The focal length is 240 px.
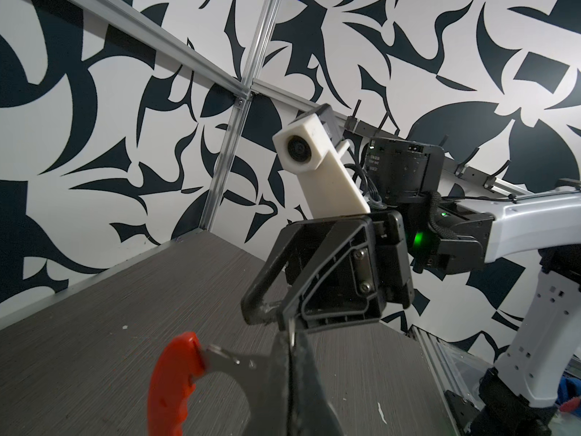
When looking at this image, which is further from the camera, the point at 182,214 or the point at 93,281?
the point at 182,214

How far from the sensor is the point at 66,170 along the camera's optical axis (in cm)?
35.7

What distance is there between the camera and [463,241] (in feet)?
0.824

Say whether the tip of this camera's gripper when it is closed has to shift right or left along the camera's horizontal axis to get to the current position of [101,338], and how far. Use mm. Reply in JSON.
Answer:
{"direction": "left", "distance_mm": 279}

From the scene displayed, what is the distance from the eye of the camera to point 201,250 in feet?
2.238

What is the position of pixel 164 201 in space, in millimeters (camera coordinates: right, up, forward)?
(-312, 39, 596)

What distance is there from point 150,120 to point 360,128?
50.8cm

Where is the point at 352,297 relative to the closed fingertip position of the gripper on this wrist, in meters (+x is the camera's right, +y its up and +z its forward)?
(0.042, -0.001, 0.066)

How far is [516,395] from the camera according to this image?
0.408 meters

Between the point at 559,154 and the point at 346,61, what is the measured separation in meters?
0.556

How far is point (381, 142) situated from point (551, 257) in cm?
33.7

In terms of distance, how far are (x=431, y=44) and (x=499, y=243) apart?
546 millimetres

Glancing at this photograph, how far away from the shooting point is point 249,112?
72.6 cm

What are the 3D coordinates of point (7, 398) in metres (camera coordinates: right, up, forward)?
(-0.309, -0.183, 0.267)

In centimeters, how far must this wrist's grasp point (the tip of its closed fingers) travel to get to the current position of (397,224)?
10.7

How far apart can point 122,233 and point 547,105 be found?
100.0cm

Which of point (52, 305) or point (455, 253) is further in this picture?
point (52, 305)

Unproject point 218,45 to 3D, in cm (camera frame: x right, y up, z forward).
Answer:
(-16.6, 36.9, 54.1)

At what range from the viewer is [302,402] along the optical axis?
0.064 metres

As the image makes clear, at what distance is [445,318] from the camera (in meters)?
0.745

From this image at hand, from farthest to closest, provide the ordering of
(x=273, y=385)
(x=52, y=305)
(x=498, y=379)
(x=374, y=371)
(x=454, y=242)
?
1. (x=374, y=371)
2. (x=498, y=379)
3. (x=52, y=305)
4. (x=454, y=242)
5. (x=273, y=385)

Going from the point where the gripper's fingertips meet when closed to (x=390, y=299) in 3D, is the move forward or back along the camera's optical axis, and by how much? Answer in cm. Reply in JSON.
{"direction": "forward", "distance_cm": 7.6}

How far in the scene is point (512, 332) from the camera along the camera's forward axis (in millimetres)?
715

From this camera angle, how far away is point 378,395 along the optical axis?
0.484 m

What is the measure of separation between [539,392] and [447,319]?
371mm

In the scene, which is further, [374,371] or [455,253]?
[374,371]

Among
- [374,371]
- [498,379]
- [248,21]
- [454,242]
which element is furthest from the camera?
[248,21]
